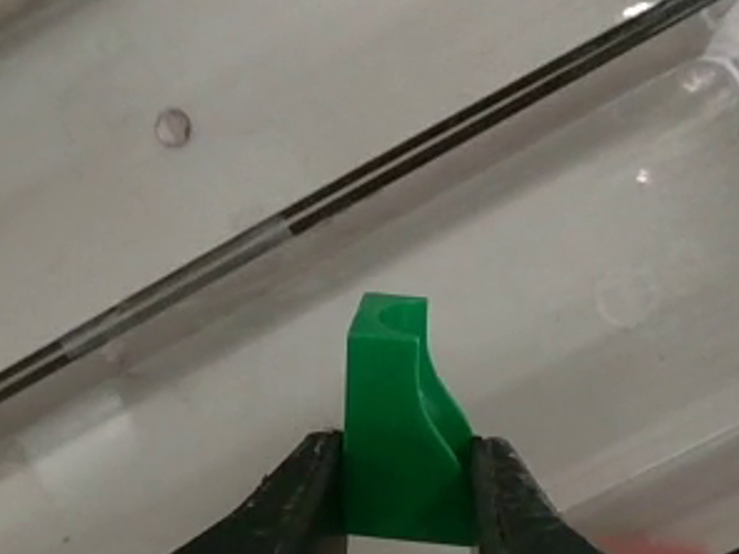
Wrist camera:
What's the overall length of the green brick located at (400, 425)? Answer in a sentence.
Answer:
The overall length of the green brick located at (400, 425) works out to 34 millimetres.
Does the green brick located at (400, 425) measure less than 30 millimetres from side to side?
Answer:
Yes.
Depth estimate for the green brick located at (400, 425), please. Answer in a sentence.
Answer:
The range from the camera to the green brick located at (400, 425) is 133 millimetres.
